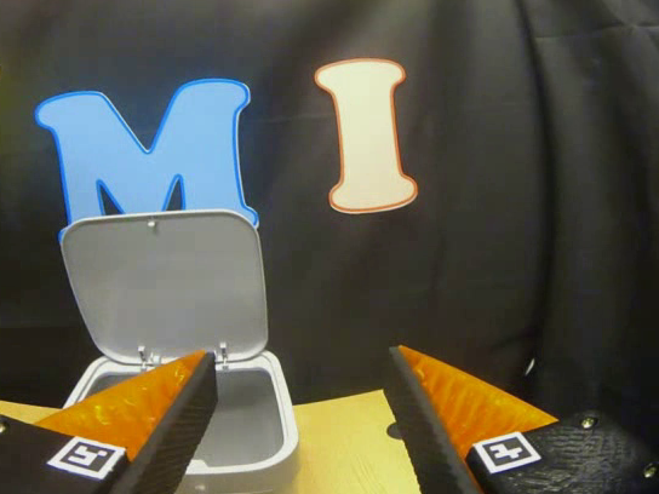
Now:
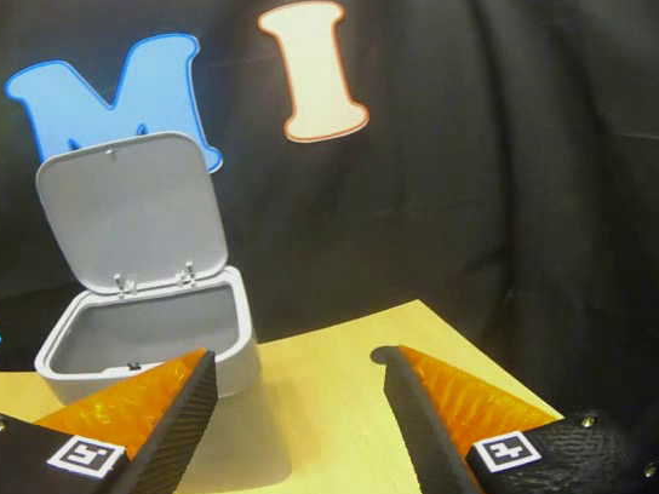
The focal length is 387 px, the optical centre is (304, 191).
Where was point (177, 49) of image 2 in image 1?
[226, 96]
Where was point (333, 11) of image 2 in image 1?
[394, 72]
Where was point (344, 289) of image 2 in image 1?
[366, 362]
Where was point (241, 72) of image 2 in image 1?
[291, 129]
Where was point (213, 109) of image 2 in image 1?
[257, 168]
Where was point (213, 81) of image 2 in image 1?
[260, 137]
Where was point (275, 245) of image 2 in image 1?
[305, 311]
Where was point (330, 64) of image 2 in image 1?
[384, 131]
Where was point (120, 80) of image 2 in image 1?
[161, 123]
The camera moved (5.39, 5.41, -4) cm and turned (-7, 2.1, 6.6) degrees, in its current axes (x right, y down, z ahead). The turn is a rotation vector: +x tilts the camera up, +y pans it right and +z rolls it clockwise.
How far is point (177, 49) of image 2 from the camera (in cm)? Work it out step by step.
Match in image 1: (226, 96)
Lens distortion: too large to triangulate
Estimated depth: about 61.8 cm
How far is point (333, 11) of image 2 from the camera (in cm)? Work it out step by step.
Match in image 1: (394, 72)
Lens distortion: too large to triangulate
Estimated depth: about 68.7 cm
